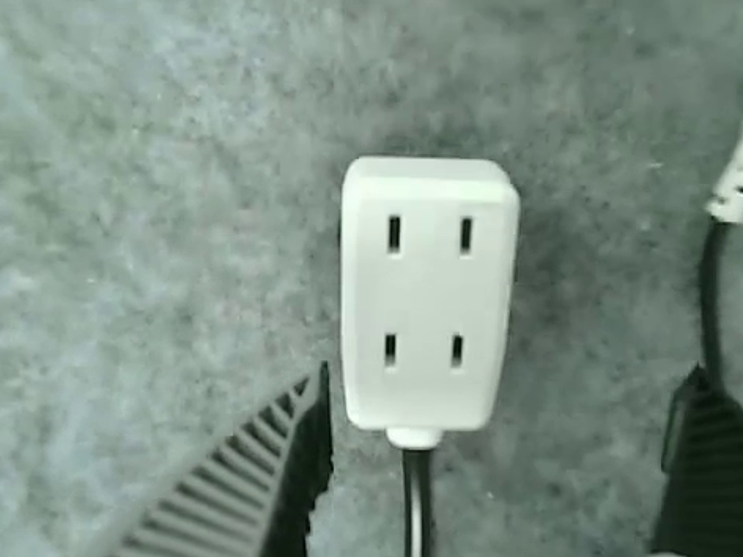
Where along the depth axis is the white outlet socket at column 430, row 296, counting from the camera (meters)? 0.108 meters or so.
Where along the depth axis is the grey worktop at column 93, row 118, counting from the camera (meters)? 0.124 meters or so.
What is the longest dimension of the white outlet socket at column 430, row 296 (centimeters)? It comes to about 4.8 centimeters.
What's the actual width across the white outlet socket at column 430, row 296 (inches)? 1.0 inches, roughly.
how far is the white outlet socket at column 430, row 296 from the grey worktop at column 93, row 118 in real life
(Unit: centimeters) About 6.7 centimeters, straight-line.
